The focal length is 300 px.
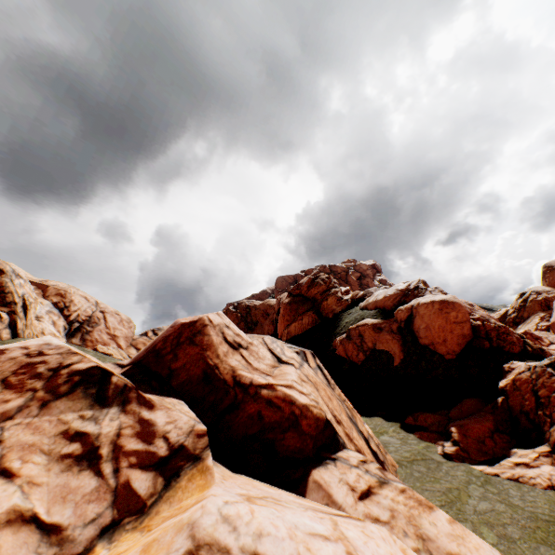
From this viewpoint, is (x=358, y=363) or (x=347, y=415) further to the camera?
(x=358, y=363)

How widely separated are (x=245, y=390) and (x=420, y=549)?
5707mm

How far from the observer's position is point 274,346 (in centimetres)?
1379

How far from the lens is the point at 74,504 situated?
5146 millimetres

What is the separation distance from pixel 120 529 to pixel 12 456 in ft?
7.91

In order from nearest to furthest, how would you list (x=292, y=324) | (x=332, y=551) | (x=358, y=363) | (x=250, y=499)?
(x=332, y=551) → (x=250, y=499) → (x=358, y=363) → (x=292, y=324)

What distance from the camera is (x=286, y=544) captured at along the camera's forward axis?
377cm

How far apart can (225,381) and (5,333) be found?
154ft

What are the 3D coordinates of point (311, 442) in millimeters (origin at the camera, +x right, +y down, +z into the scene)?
(1069, 5229, 9246)

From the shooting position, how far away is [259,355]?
1211 cm

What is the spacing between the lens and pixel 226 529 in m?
3.79

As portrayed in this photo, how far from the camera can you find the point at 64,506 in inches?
200

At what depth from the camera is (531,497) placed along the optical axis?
41.1 ft

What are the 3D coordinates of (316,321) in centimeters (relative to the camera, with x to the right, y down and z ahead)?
(591, 699, 4533)

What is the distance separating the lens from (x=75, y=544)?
468 cm

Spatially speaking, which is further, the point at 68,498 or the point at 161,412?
the point at 161,412

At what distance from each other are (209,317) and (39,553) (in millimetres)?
7223

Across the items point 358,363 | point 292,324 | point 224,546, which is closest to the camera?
point 224,546

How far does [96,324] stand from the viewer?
72.6m

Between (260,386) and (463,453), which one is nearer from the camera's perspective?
(260,386)

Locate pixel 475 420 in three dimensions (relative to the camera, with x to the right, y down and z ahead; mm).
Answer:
(11941, 8717, 17847)

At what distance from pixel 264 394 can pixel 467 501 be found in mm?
10736

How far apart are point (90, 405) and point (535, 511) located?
16.6 meters
